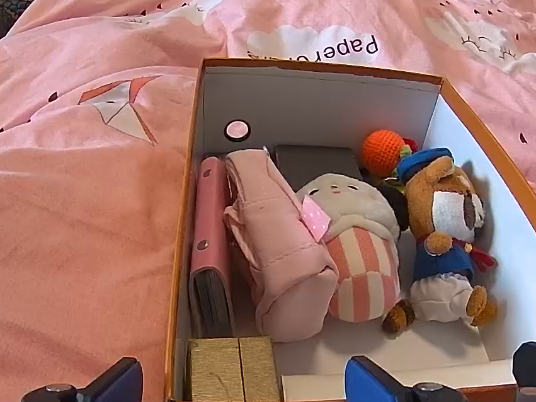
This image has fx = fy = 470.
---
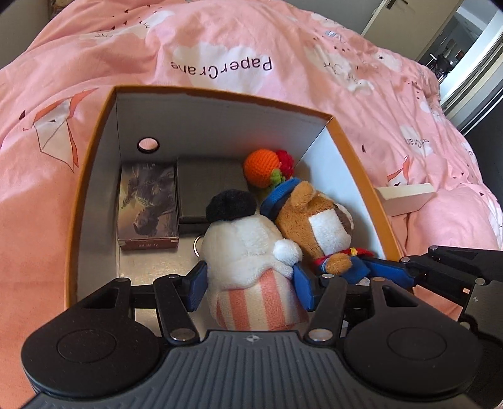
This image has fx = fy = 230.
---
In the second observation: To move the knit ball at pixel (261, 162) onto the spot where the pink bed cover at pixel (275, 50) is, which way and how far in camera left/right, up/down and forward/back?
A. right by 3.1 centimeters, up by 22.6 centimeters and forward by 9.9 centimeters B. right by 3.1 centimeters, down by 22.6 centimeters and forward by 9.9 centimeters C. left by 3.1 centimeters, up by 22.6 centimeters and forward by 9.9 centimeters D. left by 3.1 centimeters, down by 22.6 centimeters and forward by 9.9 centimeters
A. right by 3.1 centimeters, up by 22.6 centimeters and forward by 9.9 centimeters
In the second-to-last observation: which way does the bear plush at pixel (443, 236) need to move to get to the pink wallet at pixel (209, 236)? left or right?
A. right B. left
B. left
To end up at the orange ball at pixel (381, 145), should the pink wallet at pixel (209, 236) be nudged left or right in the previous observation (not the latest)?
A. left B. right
B. right
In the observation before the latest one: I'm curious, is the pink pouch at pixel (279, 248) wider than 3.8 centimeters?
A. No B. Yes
B. Yes
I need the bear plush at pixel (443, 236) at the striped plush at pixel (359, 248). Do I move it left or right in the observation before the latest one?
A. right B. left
B. left
